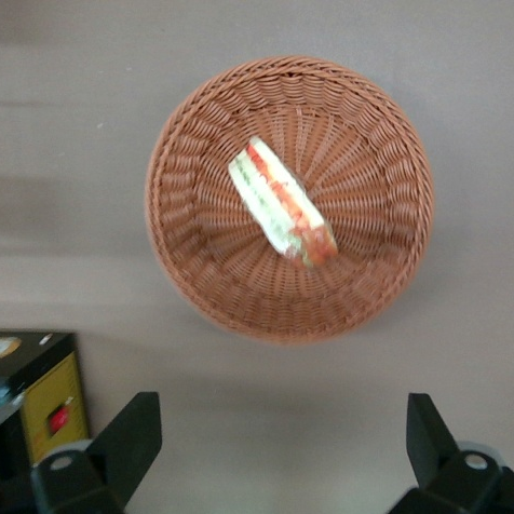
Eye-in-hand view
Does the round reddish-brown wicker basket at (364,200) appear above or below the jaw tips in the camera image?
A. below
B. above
B. above

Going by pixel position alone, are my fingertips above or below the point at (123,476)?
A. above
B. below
A. above

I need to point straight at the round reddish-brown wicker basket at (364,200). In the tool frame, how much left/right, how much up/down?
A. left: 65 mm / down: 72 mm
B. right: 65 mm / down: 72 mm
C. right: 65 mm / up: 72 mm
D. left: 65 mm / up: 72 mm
C. right: 65 mm / up: 72 mm

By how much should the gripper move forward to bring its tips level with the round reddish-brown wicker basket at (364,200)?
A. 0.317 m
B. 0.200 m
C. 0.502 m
A. 0.317 m

